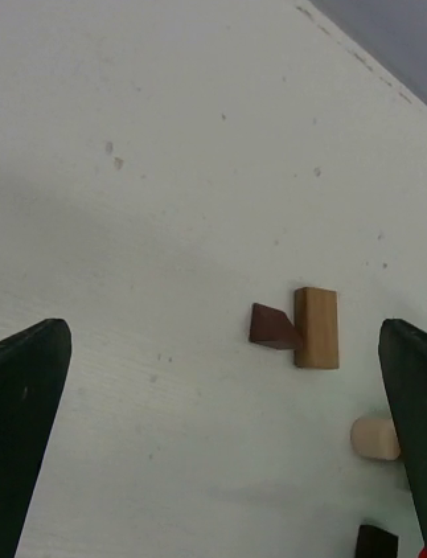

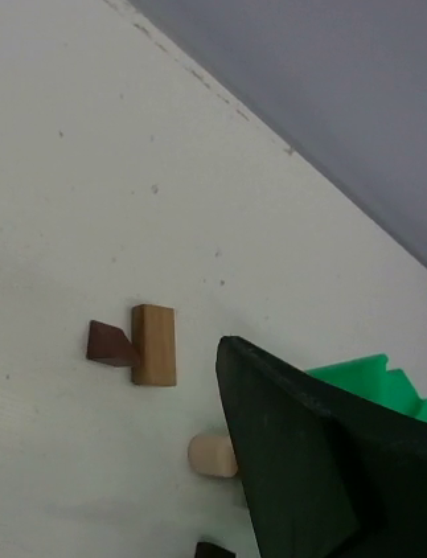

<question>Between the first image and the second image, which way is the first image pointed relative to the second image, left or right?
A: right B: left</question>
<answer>B</answer>
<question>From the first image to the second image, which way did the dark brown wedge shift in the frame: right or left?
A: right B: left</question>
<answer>B</answer>
